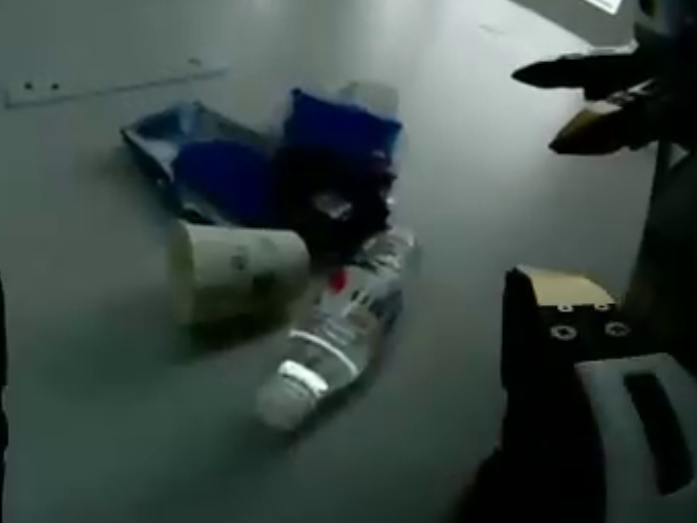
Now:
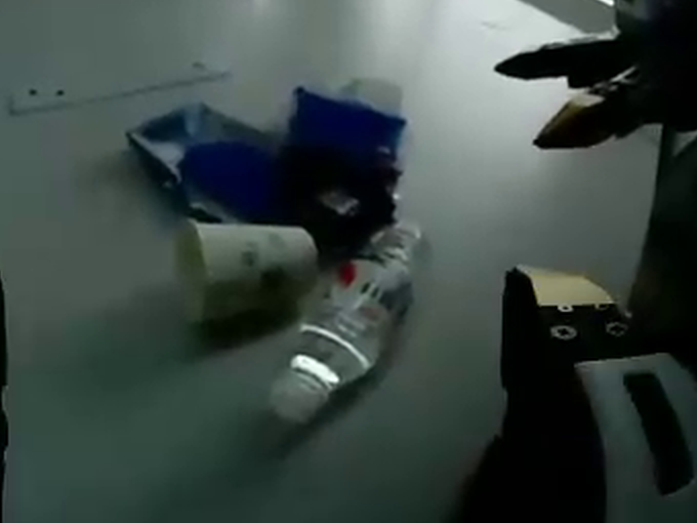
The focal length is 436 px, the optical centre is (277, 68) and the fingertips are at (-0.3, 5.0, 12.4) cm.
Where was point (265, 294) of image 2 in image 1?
[255, 298]
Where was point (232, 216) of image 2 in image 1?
[225, 218]
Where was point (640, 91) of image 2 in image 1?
[657, 102]
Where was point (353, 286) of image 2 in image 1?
[343, 293]
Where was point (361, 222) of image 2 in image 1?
[354, 227]
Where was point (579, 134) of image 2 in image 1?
[592, 141]
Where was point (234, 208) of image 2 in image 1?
[227, 209]
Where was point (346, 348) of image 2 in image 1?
[336, 355]
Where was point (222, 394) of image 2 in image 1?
[213, 396]
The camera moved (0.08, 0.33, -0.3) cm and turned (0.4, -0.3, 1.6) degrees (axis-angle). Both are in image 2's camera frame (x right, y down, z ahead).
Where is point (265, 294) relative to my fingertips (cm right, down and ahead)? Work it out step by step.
In image 1: (255, 298)
Lens distortion: too large to triangulate
Depth ≈ 26.7 cm
Right of the camera ≈ -0.8 cm
Down from the camera ≈ 15.3 cm
From the fingertips = (right, down, depth) - fingertips = (-0.8, 15.3, 26.7) - (-0.3, 5.0, 12.4) = (-0.5, 10.3, 14.3) cm
Between the fingers? no
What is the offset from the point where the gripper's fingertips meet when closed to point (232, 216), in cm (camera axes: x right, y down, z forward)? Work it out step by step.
In image 1: (225, 218)
Lens distortion: small
Without the rotation = (225, 218) rotated by (-0.4, 0.3, -1.6) degrees = (231, 223)
Parallax in y = 223 - 216 = 7 px, too small to triangulate
Depth ≈ 36.7 cm
Right of the camera ≈ -4.0 cm
Down from the camera ≈ 13.0 cm
From the fingertips = (right, down, depth) - fingertips = (-4.0, 13.0, 36.7) - (-0.3, 5.0, 12.4) = (-3.7, 8.0, 24.3) cm
Between the fingers? no
